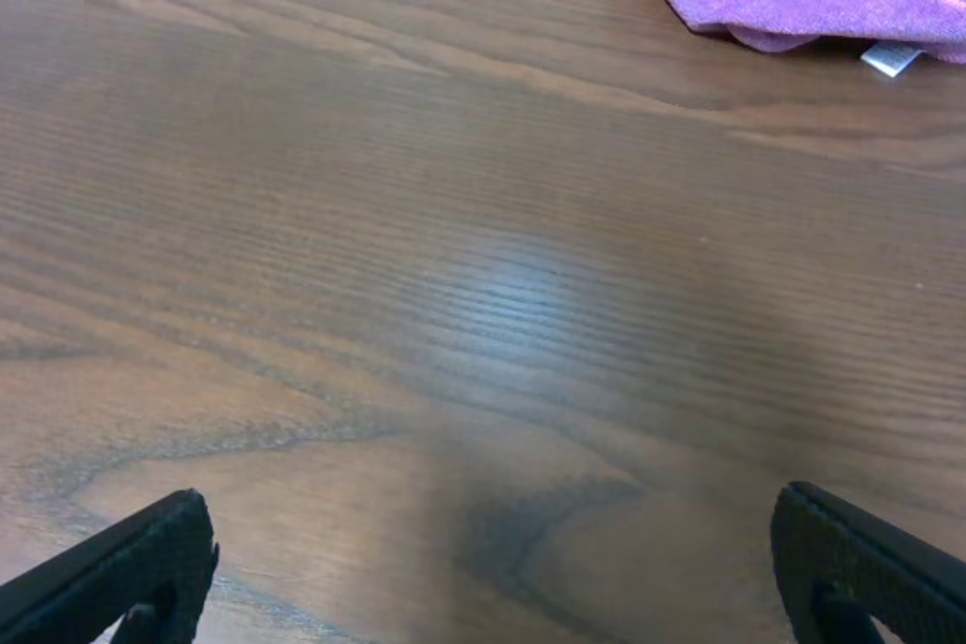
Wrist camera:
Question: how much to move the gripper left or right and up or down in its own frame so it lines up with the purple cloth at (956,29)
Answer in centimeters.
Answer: It's 23.0 centimetres right and 8.3 centimetres up.

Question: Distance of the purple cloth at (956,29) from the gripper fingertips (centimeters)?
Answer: approx 34.5 centimetres

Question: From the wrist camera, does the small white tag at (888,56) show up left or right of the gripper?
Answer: I'd say right.

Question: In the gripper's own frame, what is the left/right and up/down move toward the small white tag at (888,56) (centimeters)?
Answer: Shift 22.4 centimetres right and 7.2 centimetres up.

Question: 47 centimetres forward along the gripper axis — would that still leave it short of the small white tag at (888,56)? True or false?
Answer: False.

